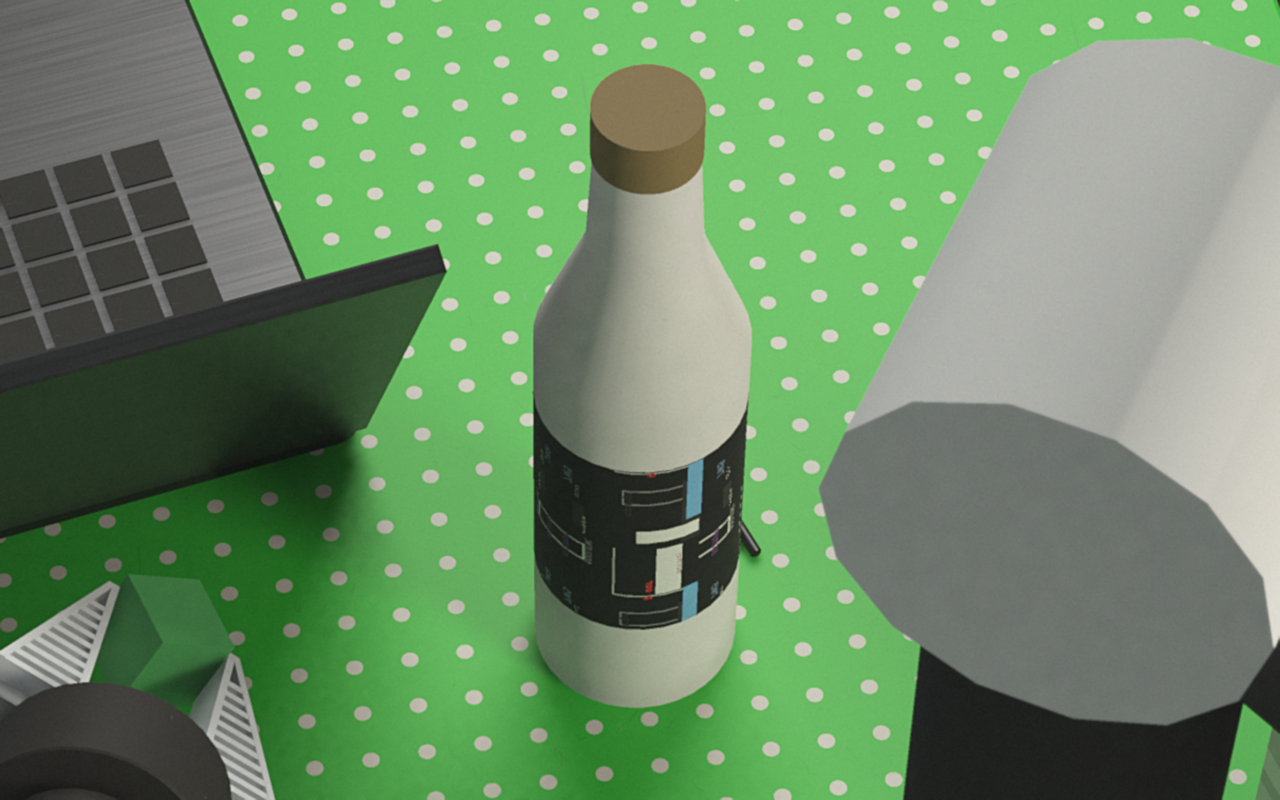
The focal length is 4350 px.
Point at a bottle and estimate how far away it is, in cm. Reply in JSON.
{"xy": [640, 414], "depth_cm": 117.1}
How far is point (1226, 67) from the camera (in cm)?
62.3
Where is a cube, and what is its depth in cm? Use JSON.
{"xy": [163, 638], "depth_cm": 116.3}
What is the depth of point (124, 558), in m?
1.31
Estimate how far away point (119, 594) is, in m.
1.18
